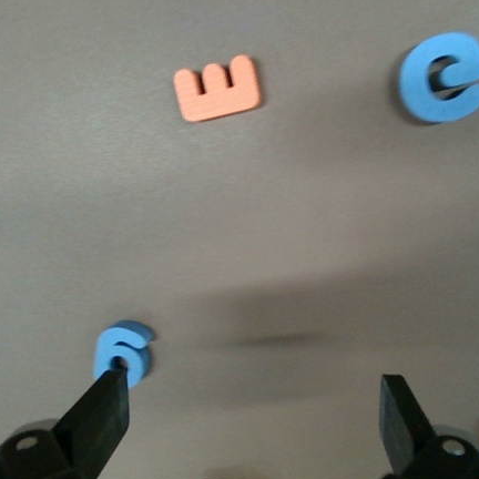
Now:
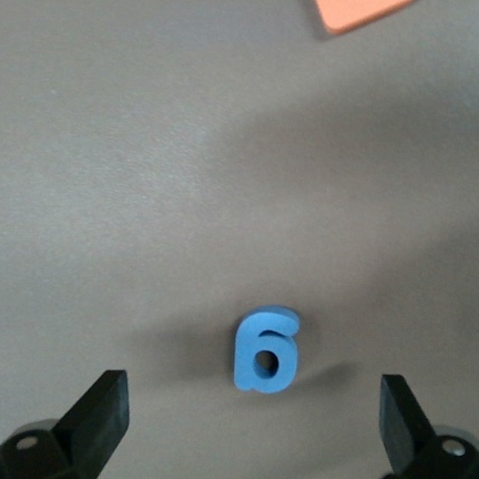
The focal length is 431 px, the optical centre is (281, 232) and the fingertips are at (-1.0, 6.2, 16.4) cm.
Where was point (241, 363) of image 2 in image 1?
[99, 363]
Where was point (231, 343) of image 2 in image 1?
[97, 344]
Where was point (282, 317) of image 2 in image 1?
[133, 334]
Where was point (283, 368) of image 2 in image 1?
[131, 371]
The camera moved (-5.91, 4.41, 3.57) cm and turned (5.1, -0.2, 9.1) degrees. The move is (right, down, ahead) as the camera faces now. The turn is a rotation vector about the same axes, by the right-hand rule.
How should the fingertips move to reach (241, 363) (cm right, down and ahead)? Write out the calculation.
Match in image 1: (99, 363)
Lens distortion: small
With the camera's turn undone = (99, 363) rotated by (-5.1, 0.2, -9.1) degrees = (121, 434)
Shift in x = 121 - 241 = -120 px
Pixels from centre = 121 - 281 = -160 px
Depth = (focal length × move right - pixels from centre × move ahead) / shift = (431 × (-5.91) - (-160) × 3.57) / (-120) = (-2547.21 - (-571.2)) / (-120) = -1976.01 / (-120) = 16.5 cm
Right of the camera = (x - centre x) × depth / focal length = (241 - 281) × 16.5 / 431 = -1.5 cm
Down from the camera = (y - centre y) × depth / focal length = (363 - 232) × 16.5 / 431 = 5.0 cm
From the fingertips = (right, down, depth) - fingertips = (-1.5, 5.0, 16.5) - (-1.0, 6.2, 16.4) = (-0.5, -1.2, 0.1) cm
Would the fingertips close on that exact spot? maybe
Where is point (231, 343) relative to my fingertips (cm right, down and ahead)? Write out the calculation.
Match in image 1: (97, 344)
Lens distortion: small
With the camera's turn undone = (97, 344) rotated by (-5.1, 0.2, -9.1) degrees = (117, 414)
Shift in x = 117 - 231 = -114 px
Pixels from centre = 117 - 281 = -164 px
Depth = (focal length × move right - pixels from centre × move ahead) / shift = (431 × (-5.91) - (-164) × 3.57) / (-114) = (-2547.21 - (-585.48)) / (-114) = -1961.73 / (-114) = 17.2 cm
Right of the camera = (x - centre x) × depth / focal length = (231 - 281) × 17.2 / 431 = -2.0 cm
Down from the camera = (y - centre y) × depth / focal length = (343 - 232) × 17.2 / 431 = 4.4 cm
From the fingertips = (right, down, depth) - fingertips = (-2.0, 4.4, 17.2) - (-1.0, 6.2, 16.4) = (-1.0, -1.8, 0.8) cm
Would the fingertips close on that exact spot? maybe
